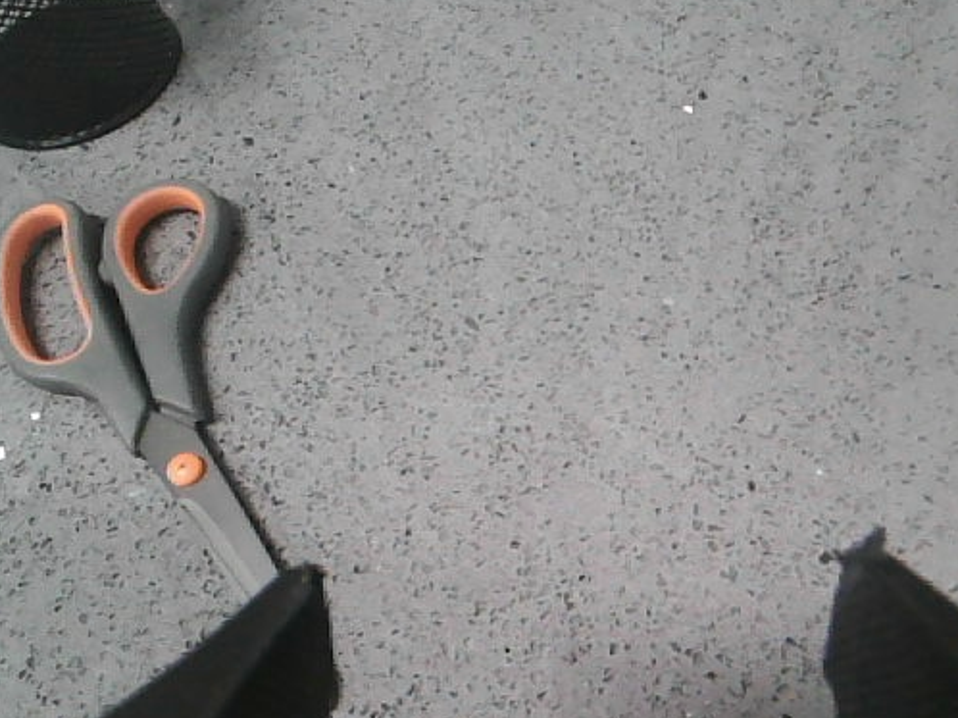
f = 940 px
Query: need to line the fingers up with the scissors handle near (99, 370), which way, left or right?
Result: left
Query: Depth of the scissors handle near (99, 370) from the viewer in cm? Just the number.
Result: 28.7
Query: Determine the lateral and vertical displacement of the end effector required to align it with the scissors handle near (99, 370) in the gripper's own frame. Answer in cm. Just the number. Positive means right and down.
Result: (-14.5, 3.0)
